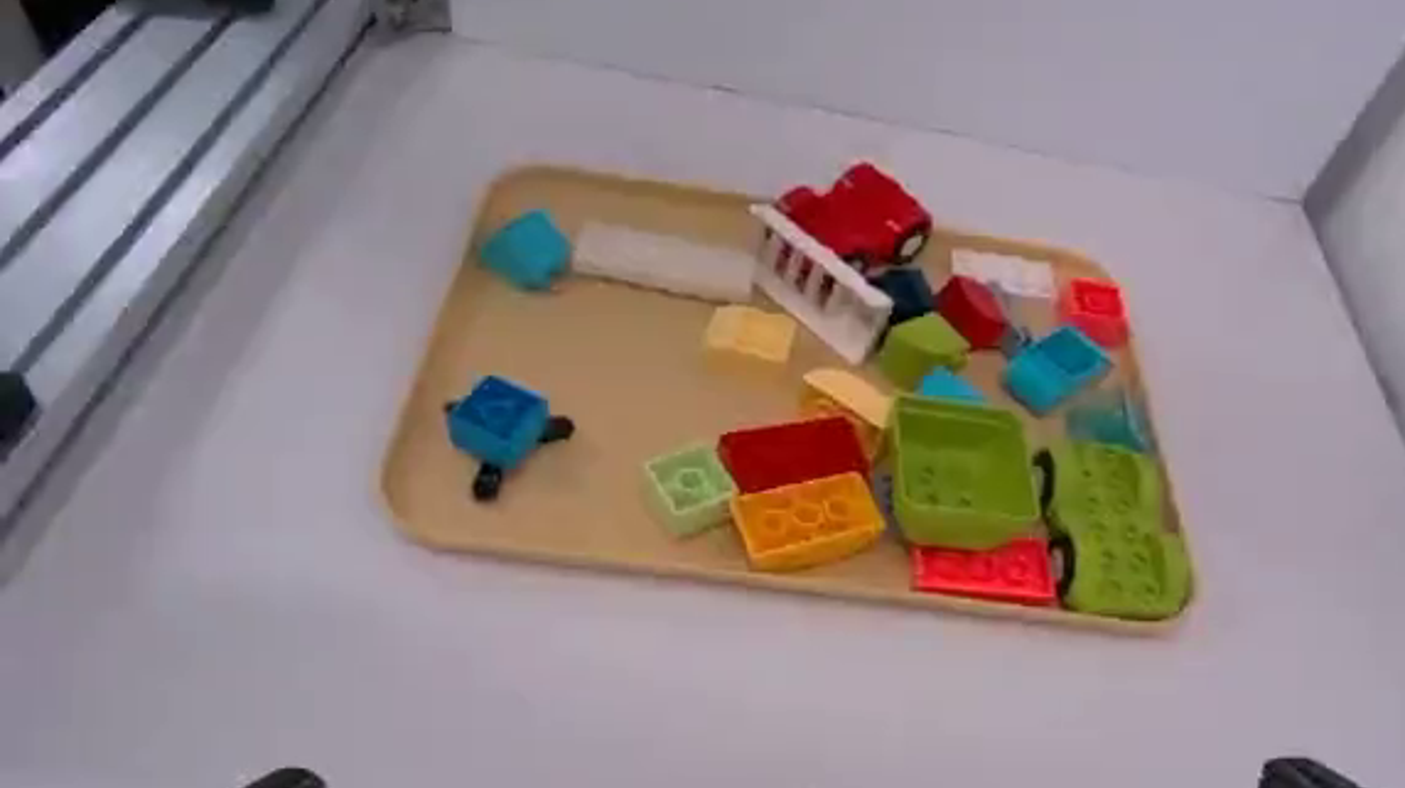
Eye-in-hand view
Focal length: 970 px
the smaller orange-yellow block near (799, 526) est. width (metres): 0.037
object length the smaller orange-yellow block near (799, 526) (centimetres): 6.3
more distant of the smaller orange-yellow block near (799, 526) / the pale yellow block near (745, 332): pale yellow block
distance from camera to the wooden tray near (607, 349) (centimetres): 49.6
